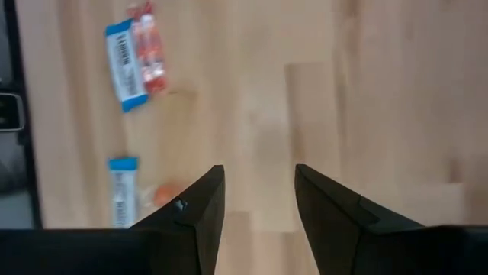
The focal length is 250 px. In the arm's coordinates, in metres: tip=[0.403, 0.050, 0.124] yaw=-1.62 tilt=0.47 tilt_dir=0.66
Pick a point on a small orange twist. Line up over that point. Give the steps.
Small orange twist: at (162, 195)
Where the gripper would land: (296, 156)
Offset right in the picture ≈ -0.137 m
Offset up in the picture ≈ -0.046 m
Picture right, in the arm's axes = (cos(yaw), sin(yaw)) = (cos(-1.62), sin(-1.62)) = (-0.049, -0.999)
Picture up, in the arm's axes = (-sin(yaw), cos(yaw)) = (0.999, -0.049)
Move = offset right × picture right + offset up × picture up = -0.137 × (-0.049, -0.999) + (-0.046) × (0.999, -0.049) = (-0.039, 0.139) m
Goal = tip + move = (0.403, 0.050) + (-0.039, 0.139) = (0.364, 0.189) m
Distance to move = √((-0.039)² + 0.139²) = 0.144 m
Lined up to begin with (within 0.02 m)? 0.144 ≥ 0.02, so no
